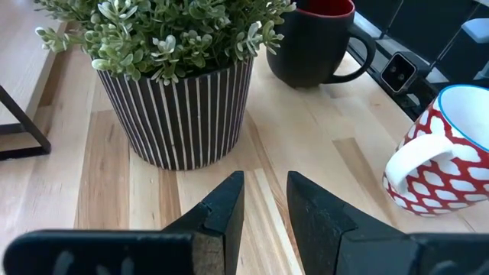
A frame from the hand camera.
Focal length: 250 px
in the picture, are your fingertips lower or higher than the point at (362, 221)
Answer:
higher
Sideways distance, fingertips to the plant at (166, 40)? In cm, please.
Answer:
5.3 cm left
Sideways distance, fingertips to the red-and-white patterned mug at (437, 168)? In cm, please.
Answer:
14.0 cm right
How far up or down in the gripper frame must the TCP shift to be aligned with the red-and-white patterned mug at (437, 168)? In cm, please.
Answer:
3.1 cm down
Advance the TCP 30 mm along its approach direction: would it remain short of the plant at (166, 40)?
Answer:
yes
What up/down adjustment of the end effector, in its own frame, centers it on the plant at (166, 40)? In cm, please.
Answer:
6.0 cm up
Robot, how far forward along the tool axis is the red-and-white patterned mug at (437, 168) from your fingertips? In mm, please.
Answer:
77 mm
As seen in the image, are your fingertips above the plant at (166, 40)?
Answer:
no
